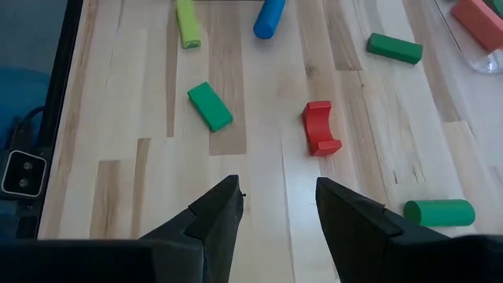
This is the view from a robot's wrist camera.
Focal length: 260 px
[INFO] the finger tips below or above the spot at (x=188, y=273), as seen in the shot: Above.
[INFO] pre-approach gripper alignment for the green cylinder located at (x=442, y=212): 191 mm right, then 111 mm down.
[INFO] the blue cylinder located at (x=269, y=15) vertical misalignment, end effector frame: 97 mm up.
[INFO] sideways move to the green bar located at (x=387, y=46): 174 mm right.
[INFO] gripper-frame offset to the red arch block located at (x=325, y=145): 68 mm right, then 50 mm down, then 174 mm forward.
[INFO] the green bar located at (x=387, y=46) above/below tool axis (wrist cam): 57 mm up.
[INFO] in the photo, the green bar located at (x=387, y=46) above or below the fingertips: Above.
